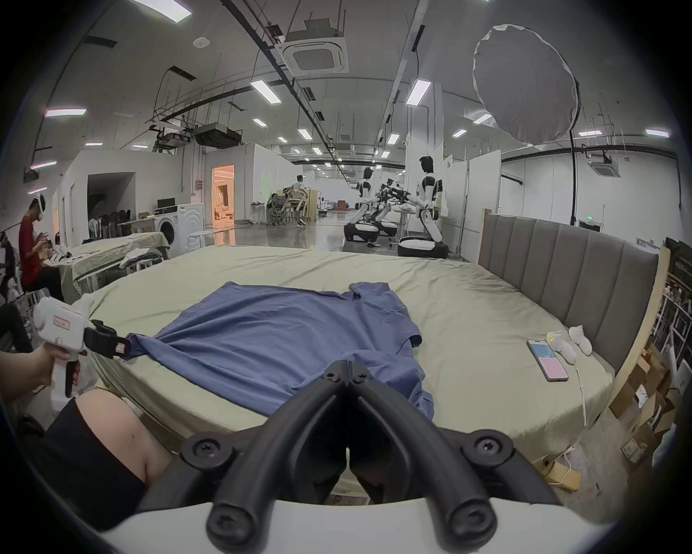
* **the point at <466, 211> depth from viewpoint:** 3.09 m
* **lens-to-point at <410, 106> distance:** 4.89 m
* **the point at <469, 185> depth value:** 2.89 m
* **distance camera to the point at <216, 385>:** 0.27 m
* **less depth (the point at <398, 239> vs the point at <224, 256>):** the point at <224, 256>
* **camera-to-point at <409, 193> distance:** 2.46 m
